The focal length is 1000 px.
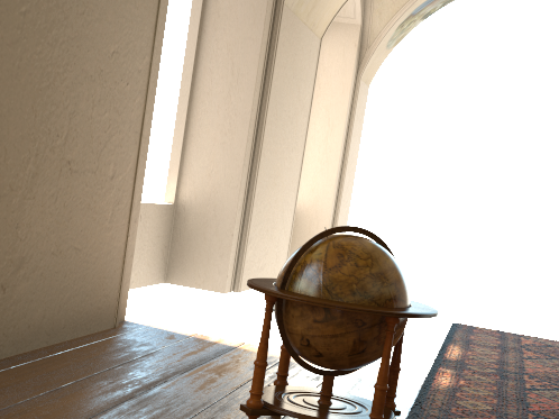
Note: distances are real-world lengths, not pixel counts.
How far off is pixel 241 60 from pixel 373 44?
8.30 metres

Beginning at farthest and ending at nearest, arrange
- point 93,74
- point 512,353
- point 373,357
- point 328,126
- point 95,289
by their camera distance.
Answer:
point 328,126
point 512,353
point 95,289
point 93,74
point 373,357

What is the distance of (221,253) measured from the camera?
1406 centimetres

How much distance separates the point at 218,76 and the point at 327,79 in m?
7.94

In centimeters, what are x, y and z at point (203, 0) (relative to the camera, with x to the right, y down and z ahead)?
(-106, -289, 1411)

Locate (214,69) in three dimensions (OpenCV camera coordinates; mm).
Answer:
(-905, -1950, 14110)

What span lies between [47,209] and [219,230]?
619 centimetres

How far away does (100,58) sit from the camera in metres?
8.58

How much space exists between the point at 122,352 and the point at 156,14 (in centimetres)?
330

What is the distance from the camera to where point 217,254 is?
14.1 metres

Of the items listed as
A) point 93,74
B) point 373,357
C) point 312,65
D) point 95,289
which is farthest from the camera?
point 312,65

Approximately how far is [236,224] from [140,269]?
5.35ft

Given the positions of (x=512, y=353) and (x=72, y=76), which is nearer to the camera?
(x=72, y=76)

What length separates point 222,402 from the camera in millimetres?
7229

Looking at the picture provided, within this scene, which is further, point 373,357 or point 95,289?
point 95,289

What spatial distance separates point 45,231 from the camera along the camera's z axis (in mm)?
7998

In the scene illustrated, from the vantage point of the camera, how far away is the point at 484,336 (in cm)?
1351

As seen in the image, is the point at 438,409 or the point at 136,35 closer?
the point at 438,409

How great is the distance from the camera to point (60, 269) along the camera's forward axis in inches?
329

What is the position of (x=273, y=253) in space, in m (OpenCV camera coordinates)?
(-0.10, 0.72, 16.31)

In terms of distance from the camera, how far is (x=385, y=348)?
6.13 metres

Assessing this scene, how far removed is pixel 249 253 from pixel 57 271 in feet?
21.6

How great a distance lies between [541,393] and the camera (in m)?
9.61
